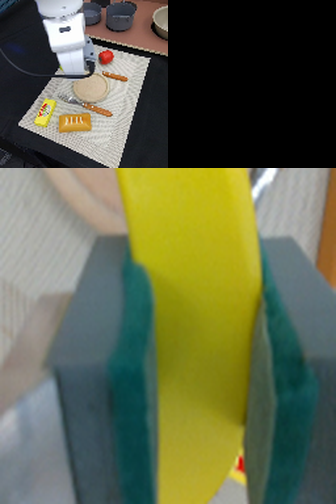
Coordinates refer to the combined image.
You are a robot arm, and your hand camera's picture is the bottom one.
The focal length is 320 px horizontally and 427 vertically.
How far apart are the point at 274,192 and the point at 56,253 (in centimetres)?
12.8

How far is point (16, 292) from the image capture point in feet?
0.61

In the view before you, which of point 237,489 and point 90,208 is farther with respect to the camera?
point 237,489

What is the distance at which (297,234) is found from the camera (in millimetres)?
194

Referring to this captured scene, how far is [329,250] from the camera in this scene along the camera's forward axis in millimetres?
187

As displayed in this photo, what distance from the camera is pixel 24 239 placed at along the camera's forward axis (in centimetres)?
17.9

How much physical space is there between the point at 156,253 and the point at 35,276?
5.63 inches

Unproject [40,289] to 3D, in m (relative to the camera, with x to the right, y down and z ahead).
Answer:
(-0.073, -0.021, 0.187)

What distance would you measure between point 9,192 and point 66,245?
1.38 inches

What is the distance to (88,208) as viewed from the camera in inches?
6.18

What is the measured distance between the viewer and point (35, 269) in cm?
18.3

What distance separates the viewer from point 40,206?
0.574ft

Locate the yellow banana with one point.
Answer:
[190, 287]

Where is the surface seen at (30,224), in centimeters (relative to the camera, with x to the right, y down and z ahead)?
(-7.5, -4.7, 17.7)

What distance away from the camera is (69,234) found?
180 millimetres

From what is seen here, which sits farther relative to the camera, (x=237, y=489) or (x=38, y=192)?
(x=237, y=489)
